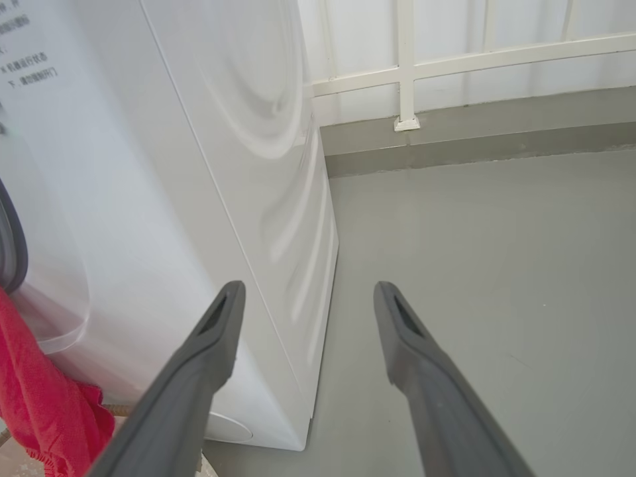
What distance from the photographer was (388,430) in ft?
1.427

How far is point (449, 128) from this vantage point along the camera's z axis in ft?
3.156

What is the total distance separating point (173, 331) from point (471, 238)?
2.072 feet

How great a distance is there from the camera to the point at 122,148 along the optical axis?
15.4 centimetres

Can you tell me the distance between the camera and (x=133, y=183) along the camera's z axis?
16.6 cm

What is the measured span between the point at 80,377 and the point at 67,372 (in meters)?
0.015

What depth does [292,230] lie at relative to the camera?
39.6 centimetres

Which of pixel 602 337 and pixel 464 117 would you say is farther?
pixel 464 117

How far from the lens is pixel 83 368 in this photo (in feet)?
1.069

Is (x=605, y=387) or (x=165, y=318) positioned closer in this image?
(x=165, y=318)

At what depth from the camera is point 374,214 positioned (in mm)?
823

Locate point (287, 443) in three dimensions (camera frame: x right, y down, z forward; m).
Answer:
(-0.037, 0.246, 0.384)

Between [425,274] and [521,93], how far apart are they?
0.771 metres

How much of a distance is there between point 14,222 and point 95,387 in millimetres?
219

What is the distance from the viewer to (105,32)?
13.6 cm

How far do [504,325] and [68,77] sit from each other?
60.8cm

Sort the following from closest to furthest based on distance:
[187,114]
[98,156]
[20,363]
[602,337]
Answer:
[98,156]
[187,114]
[20,363]
[602,337]

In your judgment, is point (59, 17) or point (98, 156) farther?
point (98, 156)

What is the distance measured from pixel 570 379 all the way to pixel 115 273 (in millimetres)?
561

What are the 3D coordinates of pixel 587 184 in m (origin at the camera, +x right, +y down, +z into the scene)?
(0.625, -0.125, 0.770)

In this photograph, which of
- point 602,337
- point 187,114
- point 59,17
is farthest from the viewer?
point 602,337

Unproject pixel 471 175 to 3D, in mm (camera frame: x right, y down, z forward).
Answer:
(405, -165, 879)

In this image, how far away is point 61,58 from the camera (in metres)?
0.129
